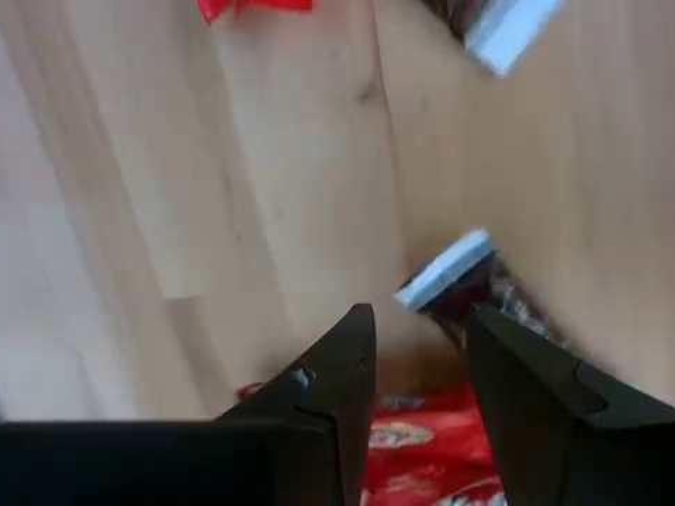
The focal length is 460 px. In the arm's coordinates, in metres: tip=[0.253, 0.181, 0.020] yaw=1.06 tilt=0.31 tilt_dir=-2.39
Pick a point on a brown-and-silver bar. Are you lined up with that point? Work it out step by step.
Brown-and-silver bar: pixel (468, 281)
Going straight down, the gripper lands at: (444, 303)
Gap right in the picture ≈ 0.006 m
Gap up in the picture ≈ 0.007 m
Picture right, in the arm's axes = (cos(yaw), sin(yaw)) = (cos(1.06), sin(1.06)) = (0.489, 0.872)
Picture up, in the arm's axes = (-sin(yaw), cos(yaw)) = (-0.872, 0.489)
Move = gap right × picture right + gap up × picture up = 0.006 × (0.489, 0.872) + 0.007 × (-0.872, 0.489) = (-0.003, 0.009) m
Goal = tip + move = (0.253, 0.181) + (-0.003, 0.009) = (0.250, 0.190) m
Distance to move = √((-0.003)² + 0.009²) = 0.009 m
Lined up (within 0.02 m)? 0.009 < 0.02, so yes
